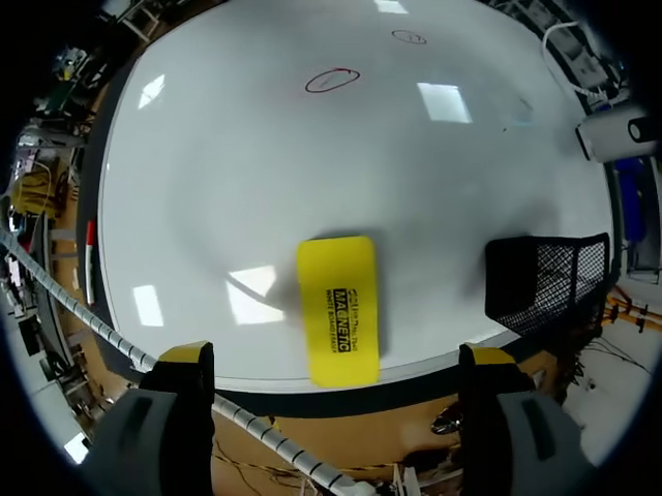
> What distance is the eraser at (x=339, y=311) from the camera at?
Approx. 13.7 cm
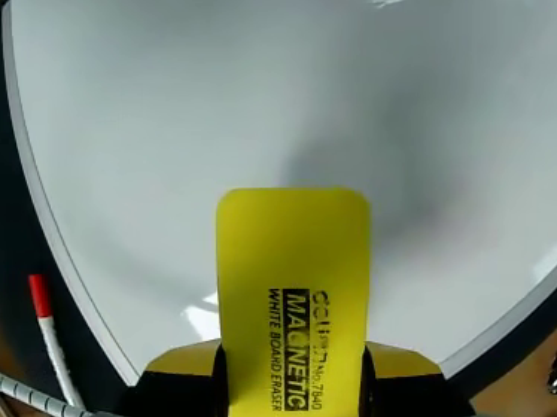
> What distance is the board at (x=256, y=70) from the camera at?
Approx. 19.1 cm
